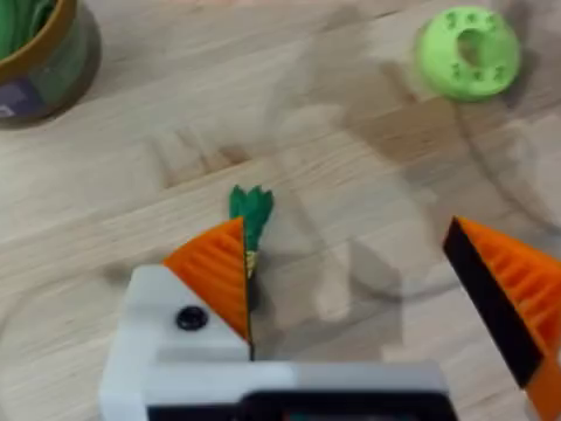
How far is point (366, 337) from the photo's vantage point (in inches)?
13.56

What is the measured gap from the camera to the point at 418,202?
375mm

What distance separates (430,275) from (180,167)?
8.88 inches

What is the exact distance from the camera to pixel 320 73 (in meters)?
0.38

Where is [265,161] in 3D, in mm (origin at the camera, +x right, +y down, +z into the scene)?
(-13, -41, 358)

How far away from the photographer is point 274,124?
14.40 inches

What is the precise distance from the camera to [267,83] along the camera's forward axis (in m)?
0.37

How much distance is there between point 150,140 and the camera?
34.4 cm

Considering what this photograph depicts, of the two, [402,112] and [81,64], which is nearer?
[81,64]

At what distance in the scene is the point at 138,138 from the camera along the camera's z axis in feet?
1.12

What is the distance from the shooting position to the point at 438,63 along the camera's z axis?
1.263ft

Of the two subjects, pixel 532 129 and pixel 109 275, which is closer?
pixel 109 275

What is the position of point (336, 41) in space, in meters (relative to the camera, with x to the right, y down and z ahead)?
(0.050, -0.153, 0.393)

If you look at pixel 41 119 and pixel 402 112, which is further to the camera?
pixel 402 112

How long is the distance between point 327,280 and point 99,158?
0.685 feet

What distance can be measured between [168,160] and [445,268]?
24.7cm

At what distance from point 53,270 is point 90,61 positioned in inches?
6.92

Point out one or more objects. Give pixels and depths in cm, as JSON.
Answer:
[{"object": "vegetable", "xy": [253, 213], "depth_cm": 32.1}, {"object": "bucket", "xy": [7, 76], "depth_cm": 25.0}]
